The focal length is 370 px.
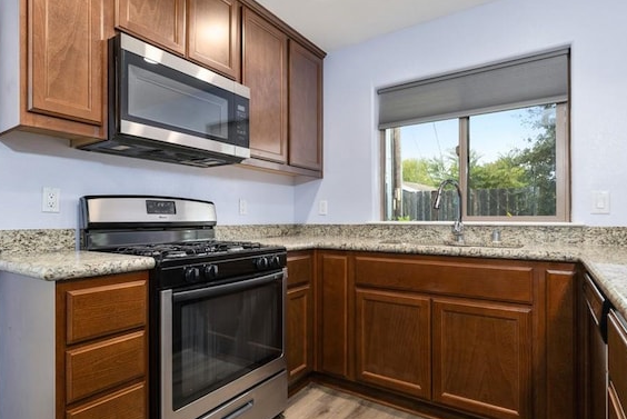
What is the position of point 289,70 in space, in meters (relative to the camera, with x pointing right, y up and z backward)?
(-0.17, 0.97, -2.61)

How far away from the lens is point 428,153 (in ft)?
8.82

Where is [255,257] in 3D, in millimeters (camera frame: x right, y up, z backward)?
(-277, -227, -1747)

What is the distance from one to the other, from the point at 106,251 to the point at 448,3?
2384 millimetres

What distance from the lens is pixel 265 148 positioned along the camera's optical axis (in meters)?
2.37

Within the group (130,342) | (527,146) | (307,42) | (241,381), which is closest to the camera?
(130,342)

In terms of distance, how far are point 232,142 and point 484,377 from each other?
1.74 metres

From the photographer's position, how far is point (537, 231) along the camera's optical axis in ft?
7.01

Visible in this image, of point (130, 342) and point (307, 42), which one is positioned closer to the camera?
point (130, 342)

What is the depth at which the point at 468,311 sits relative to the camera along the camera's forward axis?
1829 millimetres

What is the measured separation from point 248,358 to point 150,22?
1.61 meters

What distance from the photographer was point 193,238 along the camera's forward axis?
6.95 feet

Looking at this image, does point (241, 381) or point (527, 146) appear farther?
point (527, 146)

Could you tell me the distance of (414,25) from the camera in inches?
101

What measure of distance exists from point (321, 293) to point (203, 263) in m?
0.99

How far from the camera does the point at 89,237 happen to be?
1.64 meters

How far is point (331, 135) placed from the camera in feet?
9.66

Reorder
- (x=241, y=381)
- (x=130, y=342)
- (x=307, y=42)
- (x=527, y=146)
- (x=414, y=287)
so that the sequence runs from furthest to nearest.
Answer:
(x=307, y=42) > (x=527, y=146) > (x=414, y=287) > (x=241, y=381) > (x=130, y=342)

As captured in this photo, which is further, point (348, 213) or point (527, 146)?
point (348, 213)

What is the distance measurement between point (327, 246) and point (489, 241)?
98 centimetres

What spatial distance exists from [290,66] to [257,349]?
1.88m

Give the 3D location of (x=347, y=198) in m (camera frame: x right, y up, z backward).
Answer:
(0.26, 0.08, -2.86)

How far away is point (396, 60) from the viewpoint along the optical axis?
268 cm
